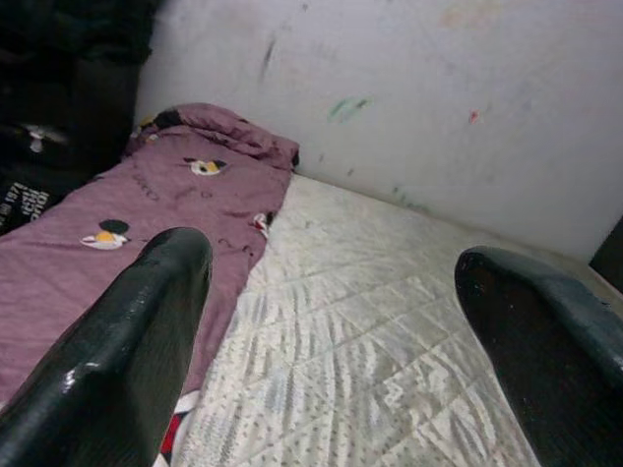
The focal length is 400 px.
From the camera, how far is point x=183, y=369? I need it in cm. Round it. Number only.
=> 9
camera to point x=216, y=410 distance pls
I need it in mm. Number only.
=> 548
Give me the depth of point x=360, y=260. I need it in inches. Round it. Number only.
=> 41
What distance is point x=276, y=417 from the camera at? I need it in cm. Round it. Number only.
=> 57
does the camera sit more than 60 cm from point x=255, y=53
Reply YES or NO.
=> YES
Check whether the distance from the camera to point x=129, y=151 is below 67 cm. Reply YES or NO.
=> NO
